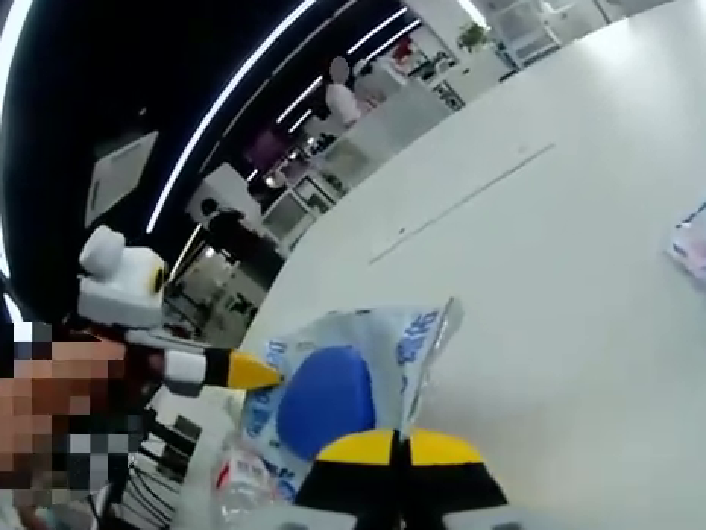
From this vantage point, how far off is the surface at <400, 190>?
Maybe 61.5 cm.
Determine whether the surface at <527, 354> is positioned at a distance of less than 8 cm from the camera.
No.
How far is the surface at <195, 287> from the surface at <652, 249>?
~569.1 cm
